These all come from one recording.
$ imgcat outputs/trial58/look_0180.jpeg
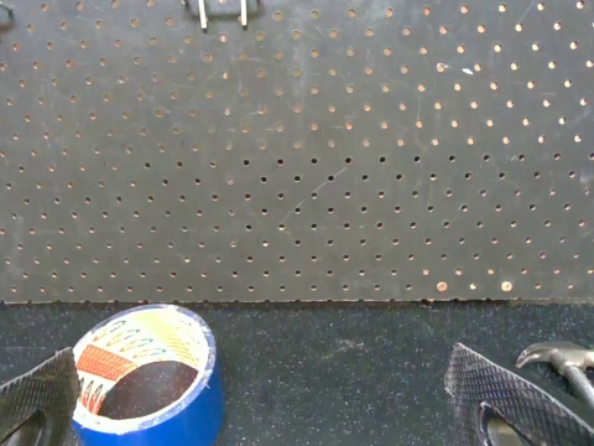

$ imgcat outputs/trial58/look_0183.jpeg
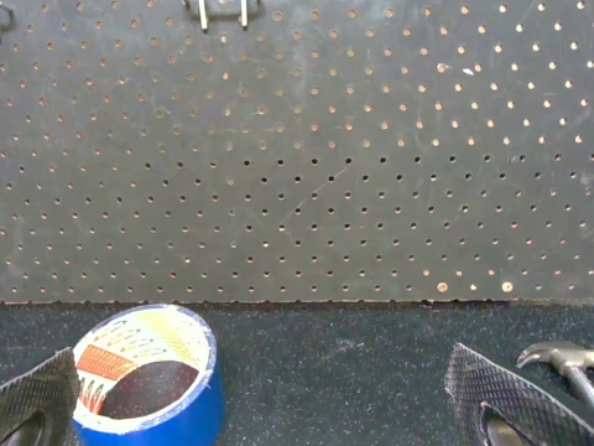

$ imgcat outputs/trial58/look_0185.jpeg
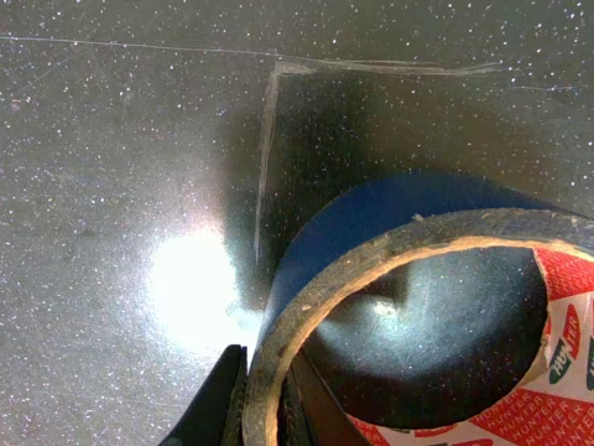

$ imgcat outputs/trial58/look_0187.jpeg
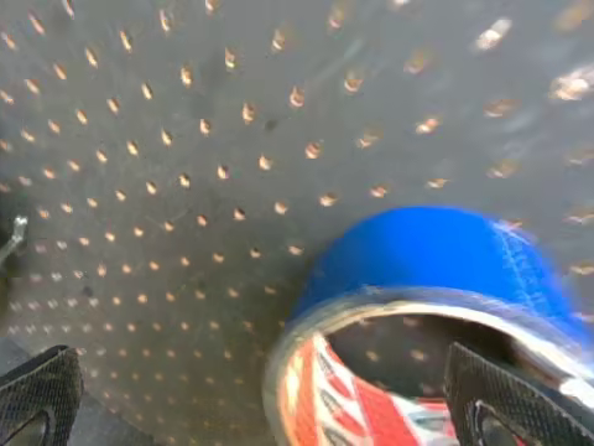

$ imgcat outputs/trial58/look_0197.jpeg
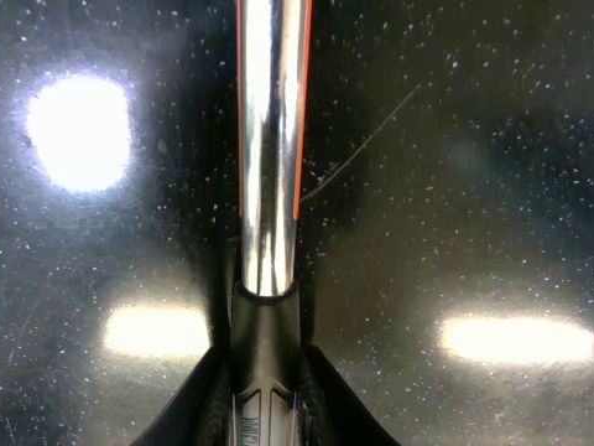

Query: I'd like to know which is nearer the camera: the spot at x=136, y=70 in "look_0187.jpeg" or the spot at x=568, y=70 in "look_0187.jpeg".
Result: The spot at x=568, y=70 in "look_0187.jpeg" is nearer.
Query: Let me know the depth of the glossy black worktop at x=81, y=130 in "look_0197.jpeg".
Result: Estimated at 6.8 centimeters.
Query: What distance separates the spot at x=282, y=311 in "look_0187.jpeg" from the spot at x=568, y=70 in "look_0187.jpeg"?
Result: About 12.8 centimeters.
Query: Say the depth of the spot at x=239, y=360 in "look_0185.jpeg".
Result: 8.8 centimeters, roughly.
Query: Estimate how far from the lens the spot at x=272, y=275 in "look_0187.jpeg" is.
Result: Roughly 16.8 centimeters from the viewpoint.
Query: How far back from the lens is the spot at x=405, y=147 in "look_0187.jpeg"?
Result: Approximately 13.2 centimeters.
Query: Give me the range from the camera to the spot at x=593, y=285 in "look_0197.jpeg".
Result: 9.8 centimeters, roughly.
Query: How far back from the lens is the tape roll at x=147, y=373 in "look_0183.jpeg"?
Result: 26.9 centimeters or so.
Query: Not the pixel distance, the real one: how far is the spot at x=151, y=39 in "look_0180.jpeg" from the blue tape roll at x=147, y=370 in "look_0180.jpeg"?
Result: Close to 23.0 centimeters.
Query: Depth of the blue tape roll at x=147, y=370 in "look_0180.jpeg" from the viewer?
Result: 27.0 centimeters or so.
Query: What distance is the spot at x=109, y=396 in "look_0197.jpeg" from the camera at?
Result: That's 10.1 centimeters.
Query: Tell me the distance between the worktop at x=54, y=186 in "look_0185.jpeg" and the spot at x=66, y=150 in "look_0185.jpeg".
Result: Around 1.3 centimeters.
